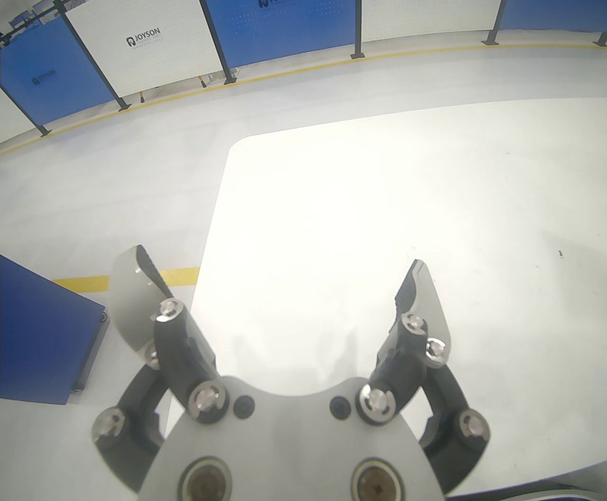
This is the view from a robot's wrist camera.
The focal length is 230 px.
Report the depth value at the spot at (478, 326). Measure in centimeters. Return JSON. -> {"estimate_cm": 23.4}
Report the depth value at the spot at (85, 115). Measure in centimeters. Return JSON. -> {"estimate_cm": 314.3}
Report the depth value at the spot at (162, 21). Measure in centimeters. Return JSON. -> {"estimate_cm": 230.0}
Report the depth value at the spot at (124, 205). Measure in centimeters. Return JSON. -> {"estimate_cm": 165.1}
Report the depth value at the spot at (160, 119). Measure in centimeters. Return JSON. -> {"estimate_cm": 246.5}
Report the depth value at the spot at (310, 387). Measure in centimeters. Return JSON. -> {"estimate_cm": 22.9}
